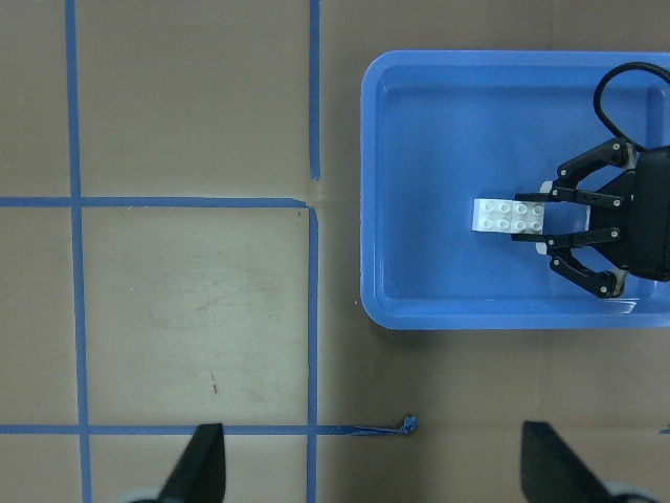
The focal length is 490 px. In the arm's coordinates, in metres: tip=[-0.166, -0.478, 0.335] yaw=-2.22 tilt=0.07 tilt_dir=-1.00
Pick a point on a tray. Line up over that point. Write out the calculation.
Tray: pixel (370, 209)
Where the gripper would land: (344, 294)
Error right in the image ≈ 0.026 m
Error up in the image ≈ 0.086 m
Image right, in the arm's axes = (cos(yaw), sin(yaw)) = (cos(-2.22), sin(-2.22)) = (-0.605, -0.797)
Image up, in the arm's axes = (-sin(yaw), cos(yaw)) = (0.797, -0.605)
Move = error right × image right + error up × image up = 0.026 × (-0.605, -0.797) + 0.086 × (0.797, -0.605) = (0.053, -0.073) m
Goal = tip + move = (-0.166, -0.478) + (0.053, -0.073) = (-0.113, -0.551) m
Length of the move = √(0.053² + (-0.073)²) = 0.090 m
Lined up before moving (within 0.02 m)? 0.090 ≥ 0.02, so no
